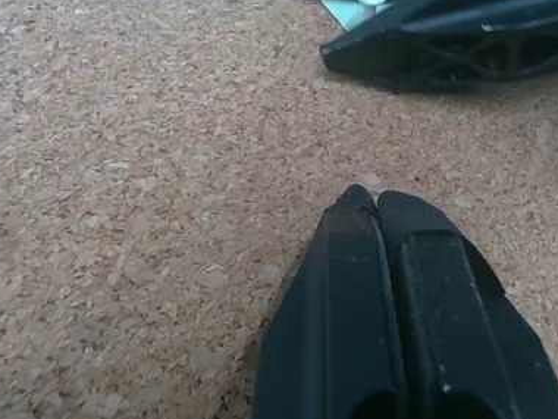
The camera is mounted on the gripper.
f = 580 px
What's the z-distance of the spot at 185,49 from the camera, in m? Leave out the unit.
0.133
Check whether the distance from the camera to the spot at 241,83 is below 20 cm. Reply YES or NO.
YES.
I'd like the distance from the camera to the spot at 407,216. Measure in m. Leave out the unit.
0.090
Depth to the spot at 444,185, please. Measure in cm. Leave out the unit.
11.5
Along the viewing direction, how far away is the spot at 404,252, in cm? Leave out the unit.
7.8
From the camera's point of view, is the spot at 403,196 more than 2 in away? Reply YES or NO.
YES.
